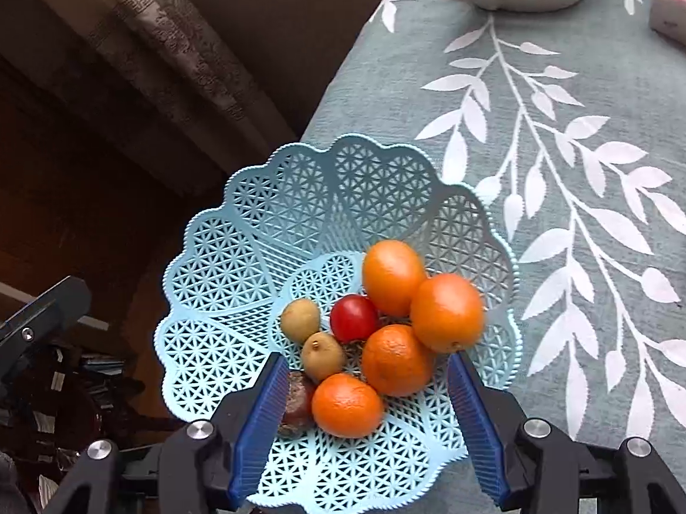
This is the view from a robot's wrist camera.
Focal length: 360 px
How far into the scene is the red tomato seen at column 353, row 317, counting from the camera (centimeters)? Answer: Approximately 20 cm.
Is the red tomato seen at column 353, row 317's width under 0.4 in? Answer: Nope
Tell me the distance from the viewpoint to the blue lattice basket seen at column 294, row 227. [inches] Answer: Somewhere near 10 in.
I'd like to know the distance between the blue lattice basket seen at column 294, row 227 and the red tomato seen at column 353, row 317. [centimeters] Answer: Around 8 cm, point to point.
